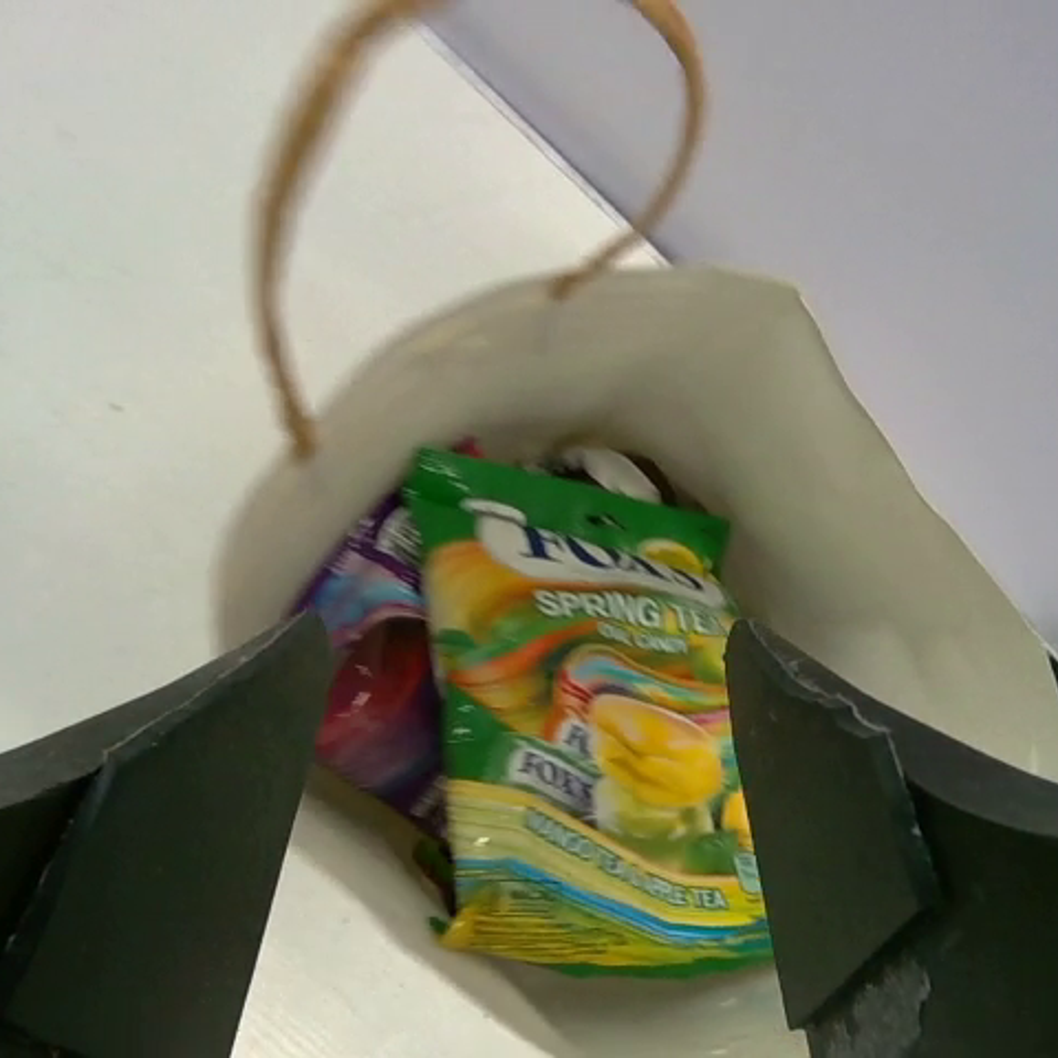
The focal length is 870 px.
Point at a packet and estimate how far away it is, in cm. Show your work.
Pixel: (578, 605)
Edge pixels: (568, 480), (609, 970)
Apparent span = √((609 - 568)² + (970 - 480)²) = 492 px
Physical span ≈ 16.2 cm
Distance = focal length · physical span / apparent span = 870 · 16.2 / 492 = 28.6 cm
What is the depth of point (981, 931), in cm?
6.1
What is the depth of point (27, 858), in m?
0.066
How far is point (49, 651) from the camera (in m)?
0.405
